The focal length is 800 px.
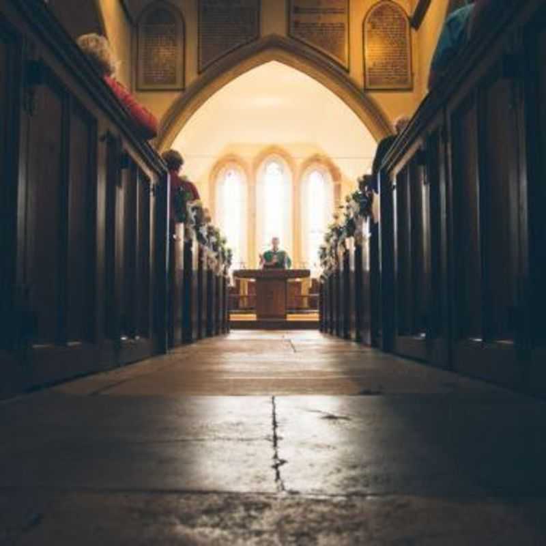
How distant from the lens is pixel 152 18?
1061 cm

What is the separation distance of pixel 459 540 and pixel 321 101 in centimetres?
1458

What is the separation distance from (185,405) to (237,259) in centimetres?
1693

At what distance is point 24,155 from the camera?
2.05 m

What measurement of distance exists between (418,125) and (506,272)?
4.23ft

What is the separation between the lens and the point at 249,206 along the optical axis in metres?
18.6

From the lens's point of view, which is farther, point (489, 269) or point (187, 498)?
point (489, 269)

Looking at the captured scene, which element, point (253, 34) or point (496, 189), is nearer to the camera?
point (496, 189)

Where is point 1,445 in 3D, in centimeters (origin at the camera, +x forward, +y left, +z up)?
(120, 41, -26)

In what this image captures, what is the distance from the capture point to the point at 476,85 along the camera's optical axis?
2521mm

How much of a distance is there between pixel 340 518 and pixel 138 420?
77 centimetres

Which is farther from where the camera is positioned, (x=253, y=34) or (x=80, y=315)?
(x=253, y=34)

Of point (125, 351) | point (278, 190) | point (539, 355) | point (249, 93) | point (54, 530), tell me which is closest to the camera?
point (54, 530)

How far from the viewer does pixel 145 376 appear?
259cm

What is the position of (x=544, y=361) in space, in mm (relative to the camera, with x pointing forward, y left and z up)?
(1854, -630, -205)

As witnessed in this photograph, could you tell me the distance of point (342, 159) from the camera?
683 inches

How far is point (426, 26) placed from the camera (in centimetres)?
991

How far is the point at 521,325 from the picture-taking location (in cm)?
202

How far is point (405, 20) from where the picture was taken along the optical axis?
34.5 feet

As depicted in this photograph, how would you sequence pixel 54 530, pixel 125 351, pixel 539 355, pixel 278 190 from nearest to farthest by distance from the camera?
1. pixel 54 530
2. pixel 539 355
3. pixel 125 351
4. pixel 278 190

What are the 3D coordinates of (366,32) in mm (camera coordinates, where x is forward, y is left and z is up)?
(10555, -1233, 3183)

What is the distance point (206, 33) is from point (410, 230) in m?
7.72

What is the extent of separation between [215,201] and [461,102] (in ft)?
53.0
